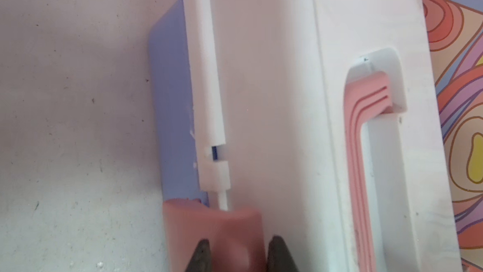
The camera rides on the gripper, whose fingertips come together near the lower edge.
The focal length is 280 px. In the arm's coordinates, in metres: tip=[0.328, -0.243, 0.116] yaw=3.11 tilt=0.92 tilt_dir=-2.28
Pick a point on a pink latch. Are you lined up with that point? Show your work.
Pink latch: pixel (215, 223)
Spot straight below the gripper: (236, 258)
Error right in the image ~ -0.004 m
Error up in the image ~ 0.010 m
Image right, in the arm's axes = (cos(yaw), sin(yaw)) = (cos(3.11), sin(3.11)) = (-1.000, 0.032)
Image up, in the arm's axes = (-sin(yaw), cos(yaw)) = (-0.032, -1.000)
Move = error right * image right + error up * image up = -0.004 * (-1.000, 0.032) + 0.010 * (-0.032, -1.000) = (0.004, -0.010) m
Target = tip + move = (0.328, -0.243) + (0.004, -0.010) = (0.332, -0.253) m
Distance to move = sqrt(0.004**2 + (-0.010)**2) = 0.011 m
Lined up (within 0.02 m)? 0.011 < 0.02, so yes
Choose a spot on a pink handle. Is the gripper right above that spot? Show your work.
Pink handle: pixel (358, 134)
Spot straight below the gripper: (236, 258)
Error right in the image ~ 0.049 m
Error up in the image ~ 0.041 m
Image right, in the arm's axes = (cos(yaw), sin(yaw)) = (cos(3.11), sin(3.11)) = (-1.000, 0.032)
Image up, in the arm's axes = (-sin(yaw), cos(yaw)) = (-0.032, -1.000)
Move = error right * image right + error up * image up = 0.049 * (-1.000, 0.032) + 0.041 * (-0.032, -1.000) = (-0.050, -0.039) m
Target = tip + move = (0.328, -0.243) + (-0.050, -0.039) = (0.278, -0.282) m
Distance to move = sqrt((-0.050)**2 + (-0.039)**2) = 0.063 m
Lined up (within 0.02 m)? 0.063 >= 0.02, so no
